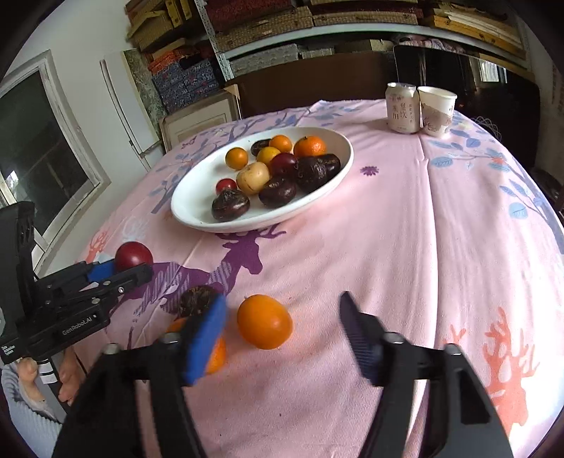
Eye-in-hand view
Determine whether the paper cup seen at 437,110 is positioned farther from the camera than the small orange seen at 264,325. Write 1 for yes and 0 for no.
1
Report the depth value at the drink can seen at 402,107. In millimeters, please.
279 mm
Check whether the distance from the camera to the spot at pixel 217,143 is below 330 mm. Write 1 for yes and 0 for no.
0
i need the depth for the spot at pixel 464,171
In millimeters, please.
203 mm
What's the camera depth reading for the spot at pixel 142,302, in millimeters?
209 mm
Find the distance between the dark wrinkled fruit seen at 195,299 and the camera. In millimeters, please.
168 mm
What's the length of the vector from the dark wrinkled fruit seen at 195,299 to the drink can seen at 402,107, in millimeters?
407 mm
